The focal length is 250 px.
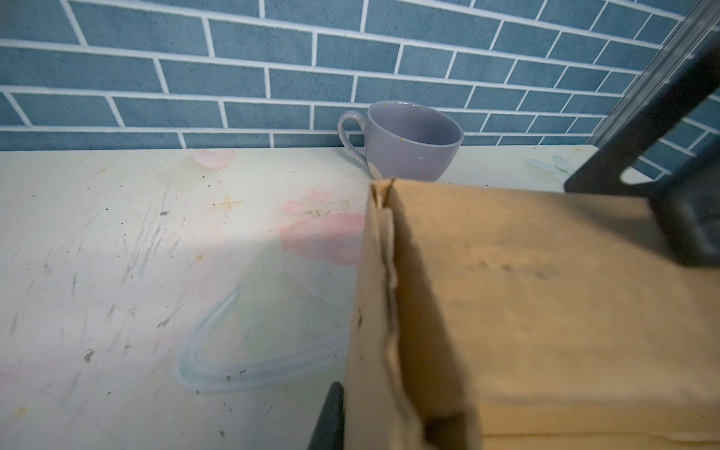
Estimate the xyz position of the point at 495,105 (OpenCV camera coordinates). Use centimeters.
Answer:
(27.7, -24.9, 48.0)

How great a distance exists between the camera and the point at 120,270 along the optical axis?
8.31 inches

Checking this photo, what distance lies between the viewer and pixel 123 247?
22.6 centimetres

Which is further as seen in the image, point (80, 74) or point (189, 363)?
point (80, 74)

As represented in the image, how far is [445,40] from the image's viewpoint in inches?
14.82

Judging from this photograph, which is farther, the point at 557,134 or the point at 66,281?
the point at 557,134

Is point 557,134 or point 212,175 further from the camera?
point 557,134

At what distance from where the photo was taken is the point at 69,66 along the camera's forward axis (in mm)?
284

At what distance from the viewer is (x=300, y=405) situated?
0.165 metres

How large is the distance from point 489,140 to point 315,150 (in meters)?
0.388

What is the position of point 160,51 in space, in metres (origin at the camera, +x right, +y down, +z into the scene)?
(-0.222, -0.214, 0.296)

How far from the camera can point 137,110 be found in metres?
0.328

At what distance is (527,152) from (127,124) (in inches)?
26.36

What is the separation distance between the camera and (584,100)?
1.758 feet

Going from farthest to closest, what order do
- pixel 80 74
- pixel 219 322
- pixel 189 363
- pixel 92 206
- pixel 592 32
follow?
1. pixel 592 32
2. pixel 80 74
3. pixel 92 206
4. pixel 219 322
5. pixel 189 363

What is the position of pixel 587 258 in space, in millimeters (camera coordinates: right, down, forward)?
(61, 3, 64)

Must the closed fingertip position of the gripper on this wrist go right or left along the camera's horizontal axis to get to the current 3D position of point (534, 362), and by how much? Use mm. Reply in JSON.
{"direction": "right", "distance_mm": 36}

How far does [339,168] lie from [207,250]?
0.202 meters

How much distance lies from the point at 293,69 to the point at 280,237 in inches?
9.24

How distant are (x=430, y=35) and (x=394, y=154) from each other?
216mm

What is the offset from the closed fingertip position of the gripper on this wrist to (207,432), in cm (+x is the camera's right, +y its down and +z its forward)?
(-8.4, 5.2, 5.5)

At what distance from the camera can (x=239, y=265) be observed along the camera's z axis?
0.230 m

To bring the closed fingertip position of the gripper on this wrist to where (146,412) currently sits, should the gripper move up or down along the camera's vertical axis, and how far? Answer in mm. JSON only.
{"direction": "down", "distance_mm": 43}

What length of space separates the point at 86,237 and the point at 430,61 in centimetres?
47.5

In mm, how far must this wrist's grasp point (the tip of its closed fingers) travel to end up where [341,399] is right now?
13

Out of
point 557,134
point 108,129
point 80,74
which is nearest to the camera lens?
point 80,74

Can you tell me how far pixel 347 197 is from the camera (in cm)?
31.9
